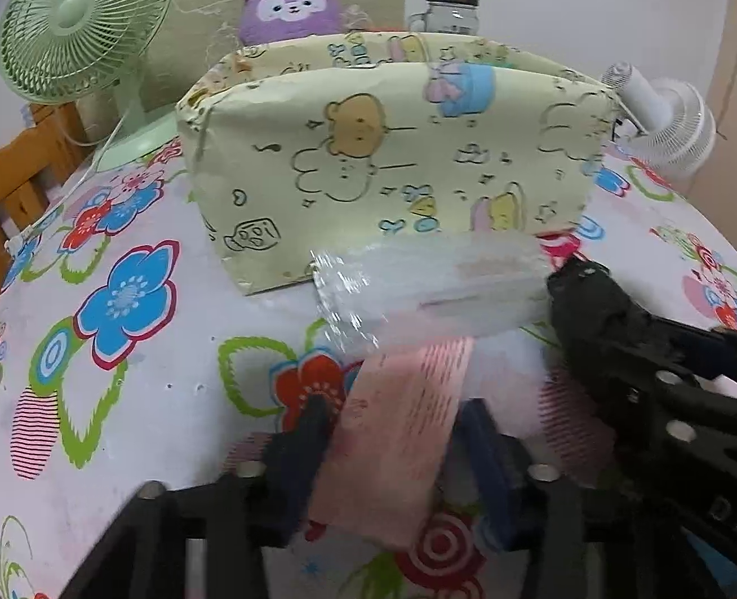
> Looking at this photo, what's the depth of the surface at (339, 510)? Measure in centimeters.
approximately 9.7 cm
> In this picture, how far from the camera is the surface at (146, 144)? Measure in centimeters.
approximately 32.4 cm
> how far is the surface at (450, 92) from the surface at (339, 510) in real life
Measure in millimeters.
approximately 146 mm
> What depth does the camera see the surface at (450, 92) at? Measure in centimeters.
approximately 10.4 cm
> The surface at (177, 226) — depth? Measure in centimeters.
approximately 21.2 cm
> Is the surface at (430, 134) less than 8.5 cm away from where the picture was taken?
no
